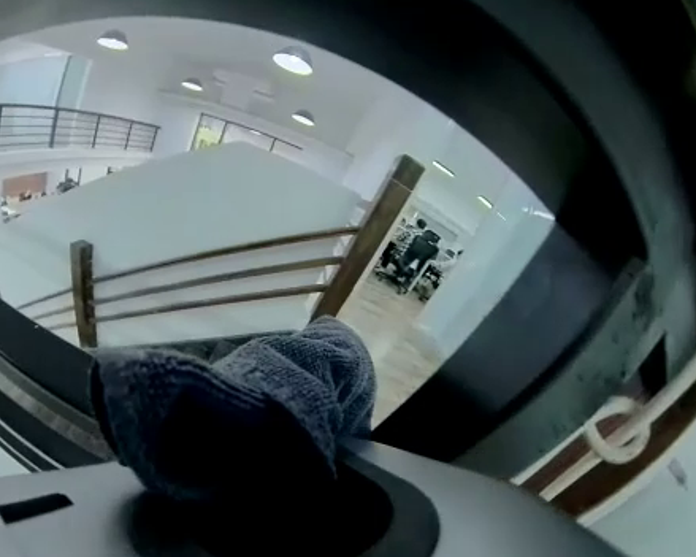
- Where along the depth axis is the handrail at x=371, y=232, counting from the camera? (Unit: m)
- It's roughly 1.397 m from the lens.
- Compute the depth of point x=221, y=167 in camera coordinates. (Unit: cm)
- The depth is 127.3 cm.
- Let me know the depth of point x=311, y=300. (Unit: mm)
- 1569 mm.
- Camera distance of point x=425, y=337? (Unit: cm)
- The depth is 284.0 cm.
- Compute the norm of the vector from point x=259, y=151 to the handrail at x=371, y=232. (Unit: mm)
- I'd say 795 mm.
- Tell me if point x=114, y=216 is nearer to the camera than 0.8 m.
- no
